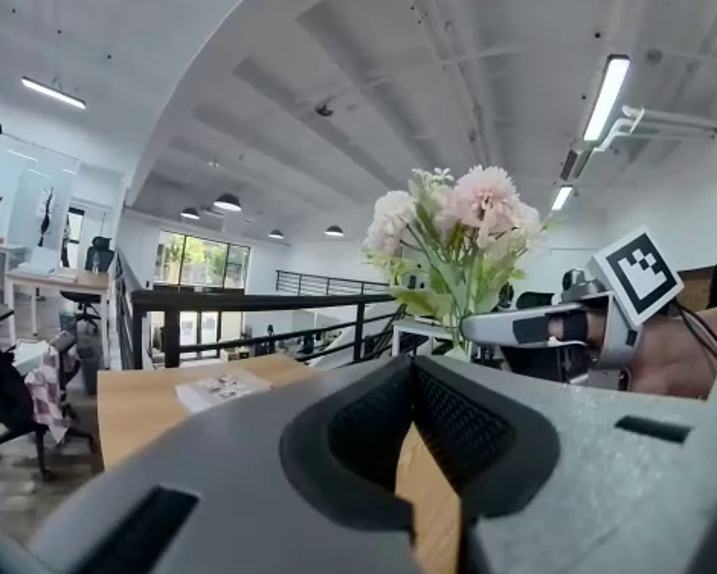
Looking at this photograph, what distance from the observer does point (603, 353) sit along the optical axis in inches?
4.33

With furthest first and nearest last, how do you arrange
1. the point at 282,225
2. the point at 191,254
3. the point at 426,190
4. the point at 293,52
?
the point at 282,225 > the point at 191,254 > the point at 293,52 > the point at 426,190

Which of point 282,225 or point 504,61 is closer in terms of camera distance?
point 504,61

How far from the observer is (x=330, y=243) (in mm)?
6991

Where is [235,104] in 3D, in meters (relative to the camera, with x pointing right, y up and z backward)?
(-2.169, 2.837, -2.952)

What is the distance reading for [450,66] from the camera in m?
1.540

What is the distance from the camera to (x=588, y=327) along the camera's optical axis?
12.4cm

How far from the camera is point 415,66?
1.774 meters

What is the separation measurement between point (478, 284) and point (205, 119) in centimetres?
517.8

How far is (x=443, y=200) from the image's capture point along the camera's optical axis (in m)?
0.183

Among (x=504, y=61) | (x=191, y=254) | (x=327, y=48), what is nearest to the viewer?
(x=504, y=61)

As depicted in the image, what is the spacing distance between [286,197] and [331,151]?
3.177 meters

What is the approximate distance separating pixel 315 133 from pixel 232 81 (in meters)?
1.601

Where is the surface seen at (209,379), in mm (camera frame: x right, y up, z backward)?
(-494, -313, -719)

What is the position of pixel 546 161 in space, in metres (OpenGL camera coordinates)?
(3.204, 2.106, -2.745)

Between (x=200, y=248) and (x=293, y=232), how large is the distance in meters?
2.984

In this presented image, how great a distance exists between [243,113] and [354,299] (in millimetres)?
3863

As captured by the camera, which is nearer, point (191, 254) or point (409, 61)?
point (409, 61)

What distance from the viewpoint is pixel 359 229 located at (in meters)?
6.605

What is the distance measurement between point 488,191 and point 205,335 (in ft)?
30.485

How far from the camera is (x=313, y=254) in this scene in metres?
7.214

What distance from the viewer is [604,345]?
4.32 inches

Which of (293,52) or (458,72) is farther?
(293,52)
